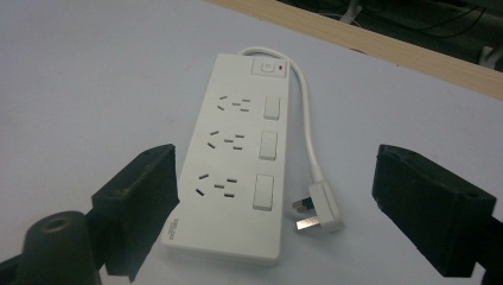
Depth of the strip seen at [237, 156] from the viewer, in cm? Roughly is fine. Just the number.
22
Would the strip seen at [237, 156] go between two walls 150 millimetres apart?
Yep.
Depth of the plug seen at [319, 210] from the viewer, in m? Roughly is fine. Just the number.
0.19
